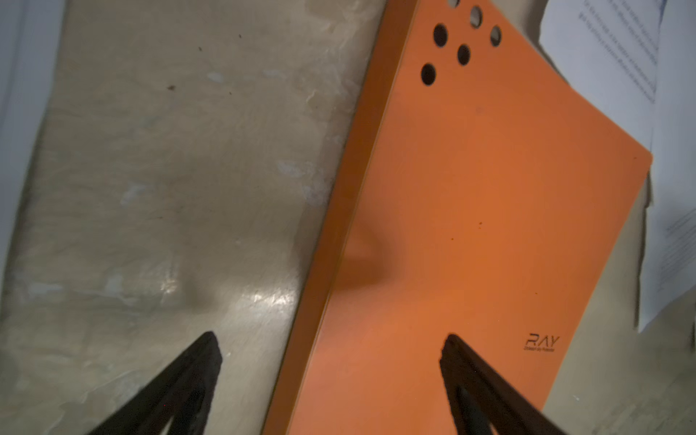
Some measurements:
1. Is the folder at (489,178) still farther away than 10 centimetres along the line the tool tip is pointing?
no
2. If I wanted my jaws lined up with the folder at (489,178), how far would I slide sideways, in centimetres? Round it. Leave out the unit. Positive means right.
+8
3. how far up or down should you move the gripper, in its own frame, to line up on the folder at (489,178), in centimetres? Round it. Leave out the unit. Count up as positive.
+4
